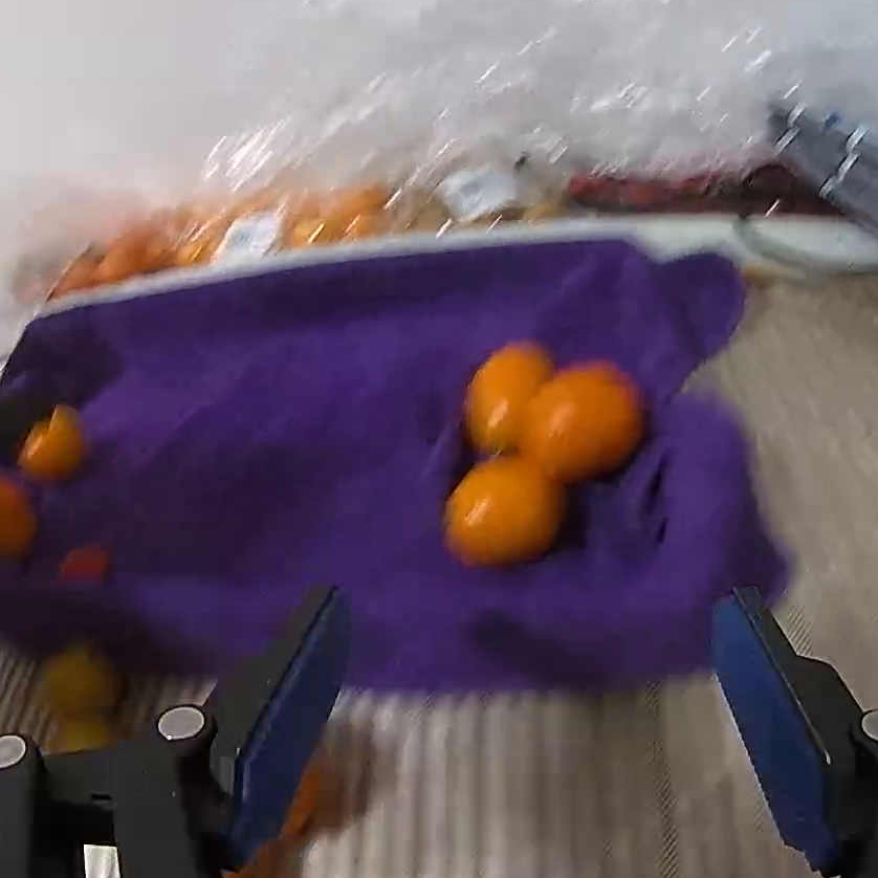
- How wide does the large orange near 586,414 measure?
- 3.5 cm
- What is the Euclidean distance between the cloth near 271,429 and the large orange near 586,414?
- 14.4 cm
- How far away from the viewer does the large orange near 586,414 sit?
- 19.3 cm
